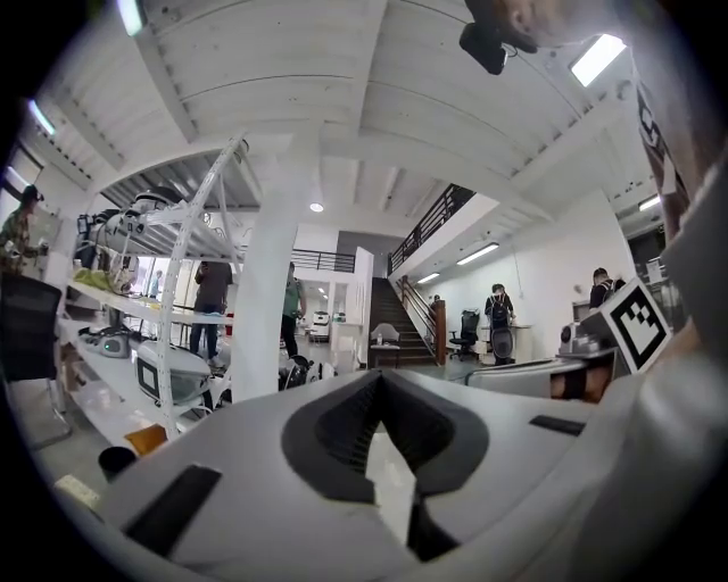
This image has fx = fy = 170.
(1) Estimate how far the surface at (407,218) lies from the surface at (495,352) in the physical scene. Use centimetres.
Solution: It comes to 619.4 centimetres.
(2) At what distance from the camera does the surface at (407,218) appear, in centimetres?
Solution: 693.9 centimetres or so.
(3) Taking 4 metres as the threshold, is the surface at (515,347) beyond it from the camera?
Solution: nope
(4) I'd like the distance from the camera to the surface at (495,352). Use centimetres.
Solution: The camera is 212.8 centimetres from the surface at (495,352).
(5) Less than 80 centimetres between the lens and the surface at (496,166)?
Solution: nope
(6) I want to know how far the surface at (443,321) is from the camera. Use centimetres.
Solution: Close to 299.1 centimetres.
